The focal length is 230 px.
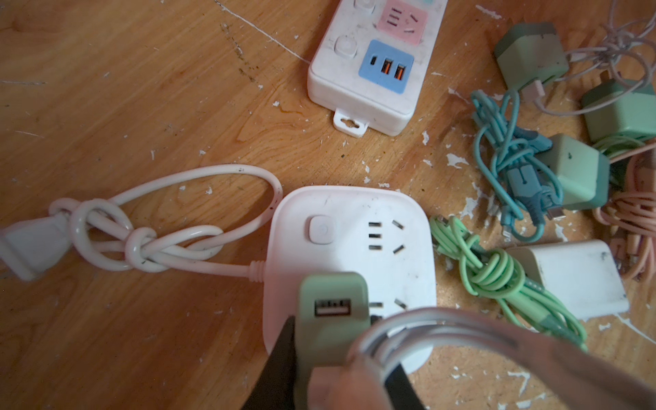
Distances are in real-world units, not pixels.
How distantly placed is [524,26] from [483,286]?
0.676ft

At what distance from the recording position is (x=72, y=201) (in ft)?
0.43

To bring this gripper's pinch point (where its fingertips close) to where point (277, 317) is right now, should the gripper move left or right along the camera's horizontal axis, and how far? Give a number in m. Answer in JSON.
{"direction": "left", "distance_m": 0.029}

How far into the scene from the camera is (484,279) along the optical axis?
141 millimetres

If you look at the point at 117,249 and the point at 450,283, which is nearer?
the point at 117,249

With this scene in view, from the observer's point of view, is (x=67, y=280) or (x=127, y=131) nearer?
(x=67, y=280)

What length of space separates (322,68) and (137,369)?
0.21m

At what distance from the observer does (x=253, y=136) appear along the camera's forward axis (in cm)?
17.4

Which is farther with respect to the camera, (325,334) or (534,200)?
(534,200)

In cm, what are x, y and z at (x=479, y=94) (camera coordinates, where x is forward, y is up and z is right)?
(17.0, 7.0, 10.7)

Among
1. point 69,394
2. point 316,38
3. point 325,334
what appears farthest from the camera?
point 316,38

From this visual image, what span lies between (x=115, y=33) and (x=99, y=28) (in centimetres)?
1.3

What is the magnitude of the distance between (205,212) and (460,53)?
25.3cm

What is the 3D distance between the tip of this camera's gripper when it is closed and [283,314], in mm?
39

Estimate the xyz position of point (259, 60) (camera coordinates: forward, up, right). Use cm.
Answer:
(18.8, 10.5, -6.1)

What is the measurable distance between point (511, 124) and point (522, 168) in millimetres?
32

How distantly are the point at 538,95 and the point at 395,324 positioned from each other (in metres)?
0.23

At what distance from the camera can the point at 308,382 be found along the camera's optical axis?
0.07 m

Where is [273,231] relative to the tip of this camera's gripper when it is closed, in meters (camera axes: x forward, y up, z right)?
(0.038, 0.032, -0.034)

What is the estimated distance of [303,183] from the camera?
6.71 inches

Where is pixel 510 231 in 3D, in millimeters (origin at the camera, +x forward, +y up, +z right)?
(164, -23, 127)

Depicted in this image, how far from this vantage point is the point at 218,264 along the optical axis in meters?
0.14

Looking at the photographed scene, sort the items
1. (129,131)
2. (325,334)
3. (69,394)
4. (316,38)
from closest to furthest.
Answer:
(325,334), (69,394), (129,131), (316,38)

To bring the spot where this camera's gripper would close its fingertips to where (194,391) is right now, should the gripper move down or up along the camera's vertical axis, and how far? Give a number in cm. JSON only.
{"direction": "down", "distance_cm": 5.6}

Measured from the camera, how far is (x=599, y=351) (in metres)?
0.17

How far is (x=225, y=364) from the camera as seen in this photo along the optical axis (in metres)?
0.14

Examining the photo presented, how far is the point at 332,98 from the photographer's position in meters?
0.17
